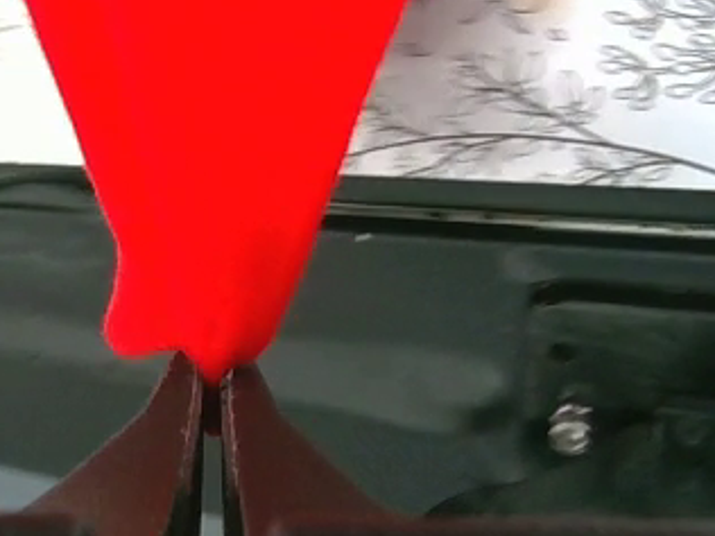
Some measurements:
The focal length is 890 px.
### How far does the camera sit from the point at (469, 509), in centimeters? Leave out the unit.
27.5

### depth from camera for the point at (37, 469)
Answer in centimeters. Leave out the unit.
34.3

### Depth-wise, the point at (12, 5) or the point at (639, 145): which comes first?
point at (639, 145)

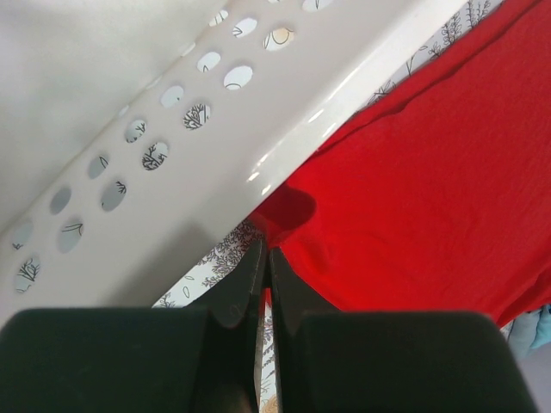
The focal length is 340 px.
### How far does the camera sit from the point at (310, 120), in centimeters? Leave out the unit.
6.0

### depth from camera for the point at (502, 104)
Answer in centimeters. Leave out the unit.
24.1

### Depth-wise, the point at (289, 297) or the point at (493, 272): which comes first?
point at (289, 297)

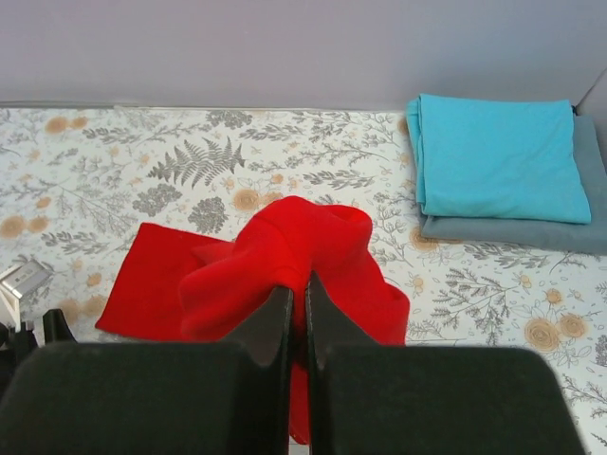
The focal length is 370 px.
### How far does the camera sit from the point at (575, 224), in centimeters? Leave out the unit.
47.9

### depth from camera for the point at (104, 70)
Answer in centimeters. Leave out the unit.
61.7

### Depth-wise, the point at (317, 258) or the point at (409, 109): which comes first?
point at (317, 258)

